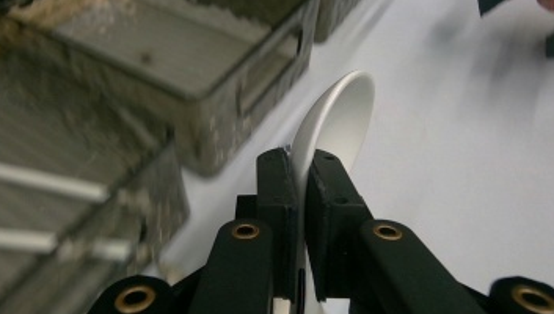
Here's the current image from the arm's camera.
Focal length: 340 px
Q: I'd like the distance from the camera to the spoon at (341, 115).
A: 177 mm
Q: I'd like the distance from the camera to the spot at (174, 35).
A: 327 mm
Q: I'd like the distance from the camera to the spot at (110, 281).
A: 163 mm
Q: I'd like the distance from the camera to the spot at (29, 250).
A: 194 mm
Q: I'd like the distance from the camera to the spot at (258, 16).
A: 307 mm
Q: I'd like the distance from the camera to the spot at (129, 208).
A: 148 mm
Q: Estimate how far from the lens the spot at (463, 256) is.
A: 210 mm
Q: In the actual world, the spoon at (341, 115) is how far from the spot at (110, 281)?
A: 142 mm
